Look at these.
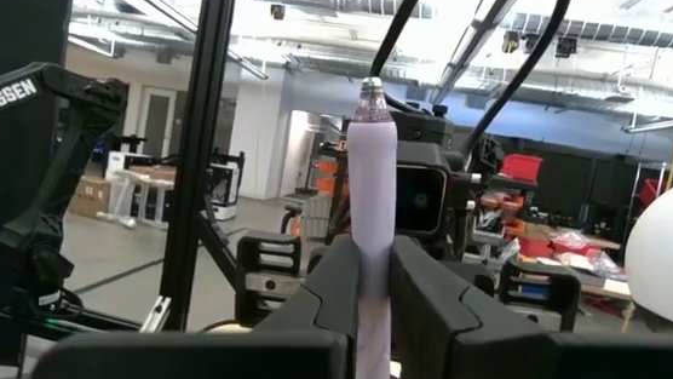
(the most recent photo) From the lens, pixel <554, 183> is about 14 feet away.
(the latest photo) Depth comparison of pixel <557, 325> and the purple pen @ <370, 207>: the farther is pixel <557, 325>.
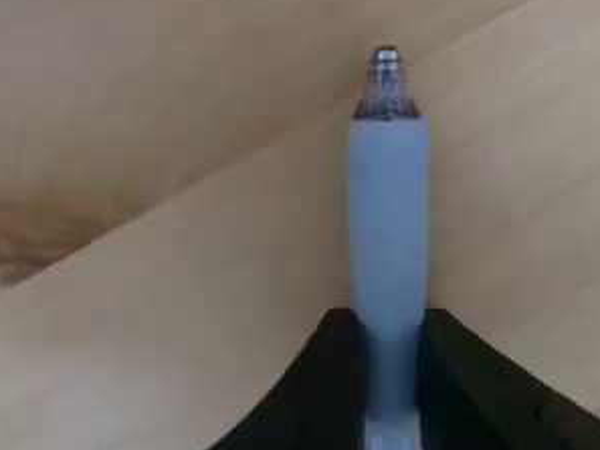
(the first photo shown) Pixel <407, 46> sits 14 feet from the camera.
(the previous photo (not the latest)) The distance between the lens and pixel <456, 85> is 16 feet.
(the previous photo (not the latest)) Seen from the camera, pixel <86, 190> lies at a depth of 14 feet.
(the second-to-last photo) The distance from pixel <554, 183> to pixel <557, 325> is 15 feet.
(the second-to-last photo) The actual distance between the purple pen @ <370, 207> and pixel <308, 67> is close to 18 feet.
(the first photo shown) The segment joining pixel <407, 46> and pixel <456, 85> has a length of 3 feet.
